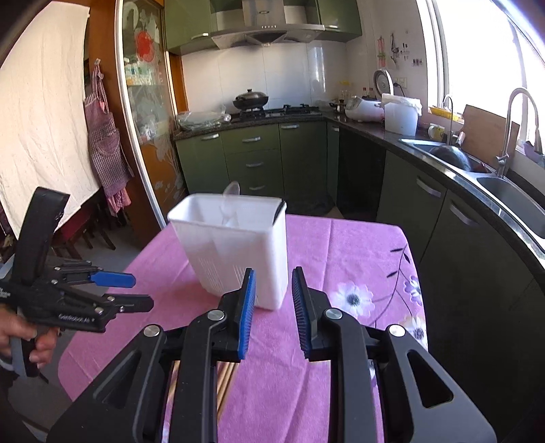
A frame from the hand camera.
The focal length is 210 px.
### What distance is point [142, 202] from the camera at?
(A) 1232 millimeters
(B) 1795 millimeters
(A) 1232 millimeters

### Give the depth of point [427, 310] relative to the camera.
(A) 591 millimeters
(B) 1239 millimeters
(A) 591 millimeters

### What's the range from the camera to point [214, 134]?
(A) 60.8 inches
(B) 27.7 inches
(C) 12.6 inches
(A) 60.8 inches

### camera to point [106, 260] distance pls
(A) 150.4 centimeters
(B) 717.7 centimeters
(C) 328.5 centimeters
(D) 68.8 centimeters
(A) 150.4 centimeters

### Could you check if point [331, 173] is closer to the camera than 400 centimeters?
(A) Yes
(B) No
(A) Yes

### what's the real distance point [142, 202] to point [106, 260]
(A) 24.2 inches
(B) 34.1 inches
(B) 34.1 inches

